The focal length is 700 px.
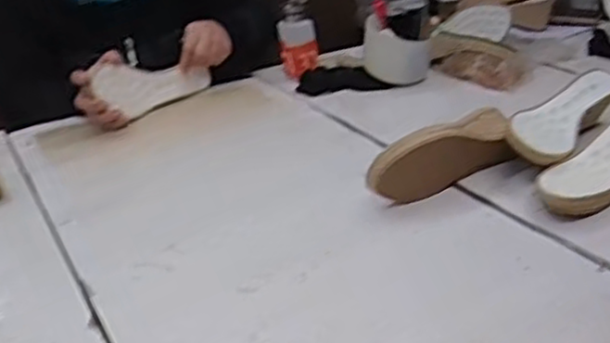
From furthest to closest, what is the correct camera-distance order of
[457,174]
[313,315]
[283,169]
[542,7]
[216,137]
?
[542,7] > [216,137] > [283,169] > [457,174] > [313,315]

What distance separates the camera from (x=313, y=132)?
112.0 cm

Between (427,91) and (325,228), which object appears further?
(427,91)

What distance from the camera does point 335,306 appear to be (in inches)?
26.70

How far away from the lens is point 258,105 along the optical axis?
1.25 metres

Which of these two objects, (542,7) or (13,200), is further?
(542,7)

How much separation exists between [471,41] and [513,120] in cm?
44.1

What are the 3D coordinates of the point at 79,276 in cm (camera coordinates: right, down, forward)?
(-23.7, 11.6, 81.1)

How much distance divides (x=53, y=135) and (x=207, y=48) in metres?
0.28

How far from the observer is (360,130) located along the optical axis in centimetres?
109.1

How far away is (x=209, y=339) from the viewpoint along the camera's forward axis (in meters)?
0.66

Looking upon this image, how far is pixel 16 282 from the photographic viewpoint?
814 mm

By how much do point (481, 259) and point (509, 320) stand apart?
0.10 m

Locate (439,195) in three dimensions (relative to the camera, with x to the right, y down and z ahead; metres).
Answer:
(0.171, 0.029, 0.870)

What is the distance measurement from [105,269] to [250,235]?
15.9 centimetres

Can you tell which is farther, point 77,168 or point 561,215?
point 77,168

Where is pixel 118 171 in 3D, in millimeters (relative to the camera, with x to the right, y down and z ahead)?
(-259, 3, 1082)

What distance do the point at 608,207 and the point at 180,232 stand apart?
0.51 meters

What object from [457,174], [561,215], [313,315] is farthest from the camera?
[457,174]

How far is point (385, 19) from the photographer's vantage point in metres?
1.22

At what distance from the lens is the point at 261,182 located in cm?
98.8

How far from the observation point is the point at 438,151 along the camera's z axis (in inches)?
33.10

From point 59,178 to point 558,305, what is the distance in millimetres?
739
